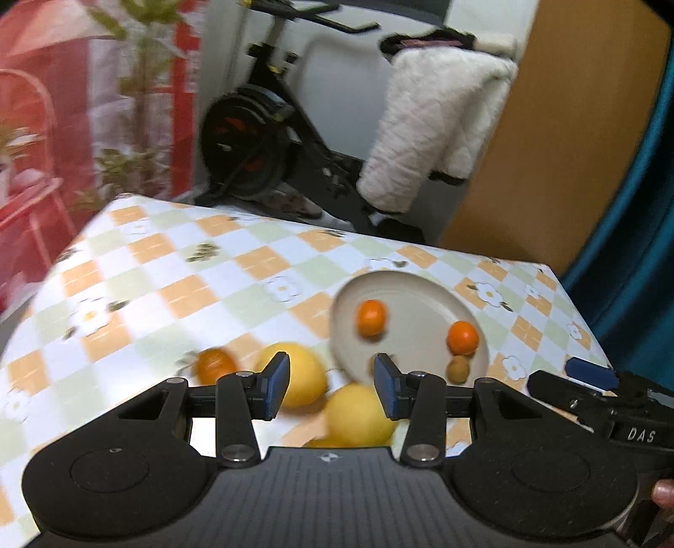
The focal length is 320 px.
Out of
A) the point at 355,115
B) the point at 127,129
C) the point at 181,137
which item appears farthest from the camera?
the point at 355,115

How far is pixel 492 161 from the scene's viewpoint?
56.6 cm

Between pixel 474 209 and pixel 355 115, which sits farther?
pixel 355 115

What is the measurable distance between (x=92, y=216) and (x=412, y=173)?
2.971 ft

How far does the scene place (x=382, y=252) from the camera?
0.485 m

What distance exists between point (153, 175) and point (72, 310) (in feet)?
2.430

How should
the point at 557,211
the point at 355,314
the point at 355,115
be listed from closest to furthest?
1. the point at 355,314
2. the point at 557,211
3. the point at 355,115

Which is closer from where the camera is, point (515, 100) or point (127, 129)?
point (515, 100)

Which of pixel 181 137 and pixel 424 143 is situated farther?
pixel 181 137

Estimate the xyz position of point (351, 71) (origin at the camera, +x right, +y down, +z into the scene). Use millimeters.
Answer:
(87, -876, 1071)

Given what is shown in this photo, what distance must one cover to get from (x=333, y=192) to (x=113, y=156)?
76.3 cm

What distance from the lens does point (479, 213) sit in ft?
2.120

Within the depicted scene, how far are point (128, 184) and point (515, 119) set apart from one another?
102.6 centimetres

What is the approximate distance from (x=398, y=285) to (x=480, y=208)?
38.1 centimetres

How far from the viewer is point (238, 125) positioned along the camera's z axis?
109.1 cm

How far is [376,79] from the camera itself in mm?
1052

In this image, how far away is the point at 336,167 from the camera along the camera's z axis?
0.866 m

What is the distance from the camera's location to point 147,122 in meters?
0.719

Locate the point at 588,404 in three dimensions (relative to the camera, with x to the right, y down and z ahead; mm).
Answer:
(151, 69, 128)

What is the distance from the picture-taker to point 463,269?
50.0cm

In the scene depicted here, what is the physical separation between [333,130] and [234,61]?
2.016 feet

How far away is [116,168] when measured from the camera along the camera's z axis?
70.3 centimetres

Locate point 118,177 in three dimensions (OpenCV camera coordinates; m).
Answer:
(-0.619, -0.316, 0.729)
